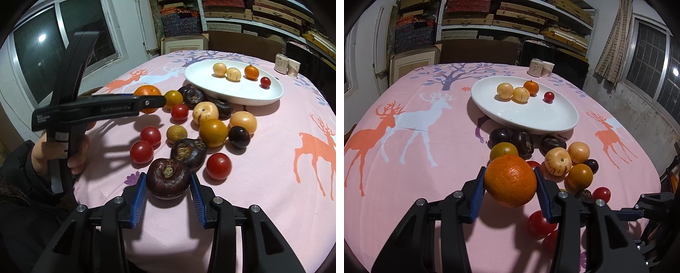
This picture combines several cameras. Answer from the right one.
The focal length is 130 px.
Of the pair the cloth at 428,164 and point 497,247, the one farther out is the cloth at 428,164.
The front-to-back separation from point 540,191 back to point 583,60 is 48 inches.
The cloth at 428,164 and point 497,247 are 5 inches apart.
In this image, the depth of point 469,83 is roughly 15 inches.
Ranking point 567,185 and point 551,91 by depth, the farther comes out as point 551,91.
